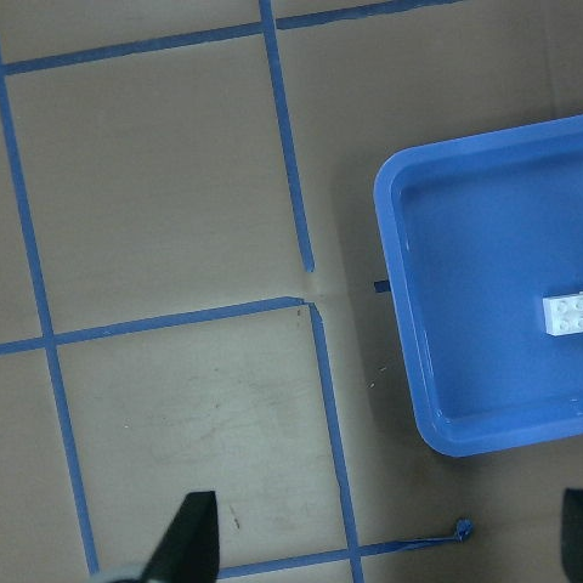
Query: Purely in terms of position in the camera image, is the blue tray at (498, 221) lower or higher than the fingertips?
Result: Higher.
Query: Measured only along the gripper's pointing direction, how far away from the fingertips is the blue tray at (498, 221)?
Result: About 0.357 metres.
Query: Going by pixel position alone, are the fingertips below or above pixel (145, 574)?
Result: Above.
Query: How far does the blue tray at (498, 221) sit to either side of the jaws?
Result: Right by 0.119 metres.
